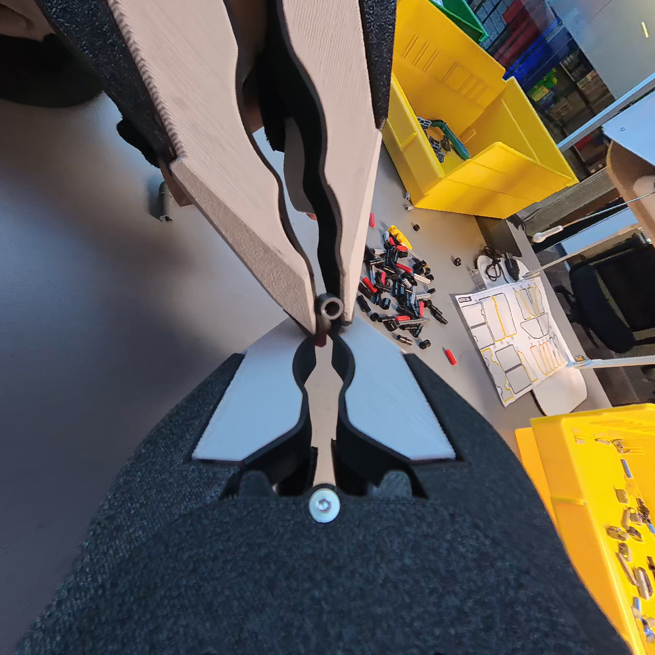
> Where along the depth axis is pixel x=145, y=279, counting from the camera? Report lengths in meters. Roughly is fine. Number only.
0.15
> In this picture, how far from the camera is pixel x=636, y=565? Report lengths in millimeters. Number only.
301
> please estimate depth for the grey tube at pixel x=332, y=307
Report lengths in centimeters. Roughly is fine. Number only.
10
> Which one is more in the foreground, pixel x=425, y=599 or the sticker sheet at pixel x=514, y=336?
pixel x=425, y=599
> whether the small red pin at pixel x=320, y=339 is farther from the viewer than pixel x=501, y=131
No.
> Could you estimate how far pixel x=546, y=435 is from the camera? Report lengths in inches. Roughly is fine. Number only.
9
